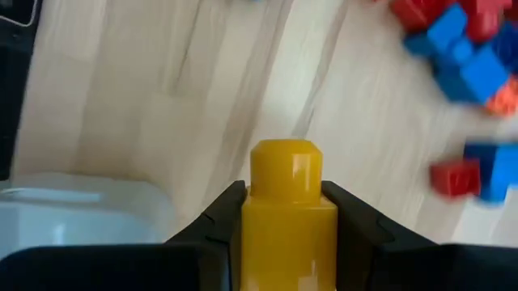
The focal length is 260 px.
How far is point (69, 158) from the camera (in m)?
0.221
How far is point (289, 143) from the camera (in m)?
0.084
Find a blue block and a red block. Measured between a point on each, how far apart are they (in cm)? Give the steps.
Blue block: at (426, 44), depth ≈ 21.7 cm
Red block: at (454, 175), depth ≈ 24.1 cm
Offset across the image ≈ 12.0 cm
Depth offset = 24.1 - 21.7 = 2.4 cm
Total distance = sqrt(offset across the image^2 + depth offset^2) = sqrt(12.0^2 + 2.4^2) = 12.2 cm
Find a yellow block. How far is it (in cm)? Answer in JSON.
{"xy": [290, 215], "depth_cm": 7.8}
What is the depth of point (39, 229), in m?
0.224
